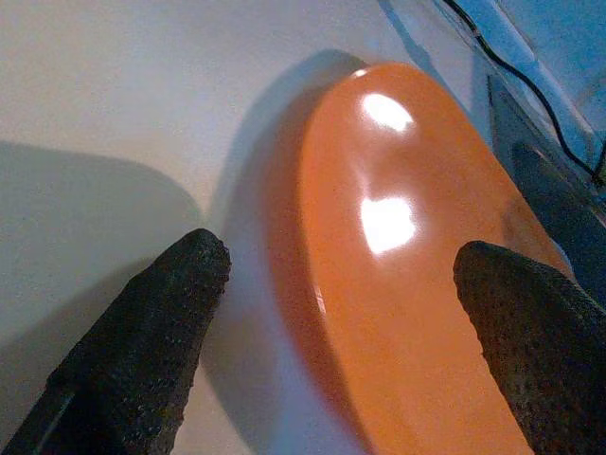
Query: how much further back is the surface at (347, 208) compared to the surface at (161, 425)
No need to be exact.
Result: 0.08 meters
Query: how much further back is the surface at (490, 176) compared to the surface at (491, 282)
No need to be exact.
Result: 0.16 meters
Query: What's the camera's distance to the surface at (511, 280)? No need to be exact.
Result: 0.08 meters
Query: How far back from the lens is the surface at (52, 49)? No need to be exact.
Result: 0.10 meters
